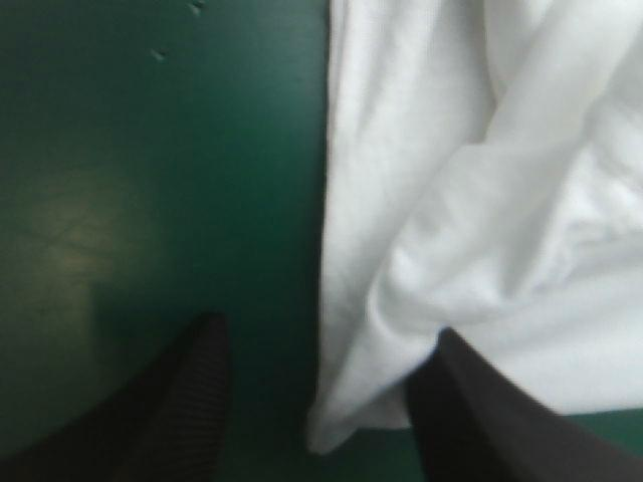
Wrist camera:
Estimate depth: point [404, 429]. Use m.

0.123 m

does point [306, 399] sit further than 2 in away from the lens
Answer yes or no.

Yes

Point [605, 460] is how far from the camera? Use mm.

62 mm

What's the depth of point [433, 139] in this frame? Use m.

0.109 m

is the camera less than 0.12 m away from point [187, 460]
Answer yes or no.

Yes

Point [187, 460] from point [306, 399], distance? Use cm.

4.0 cm

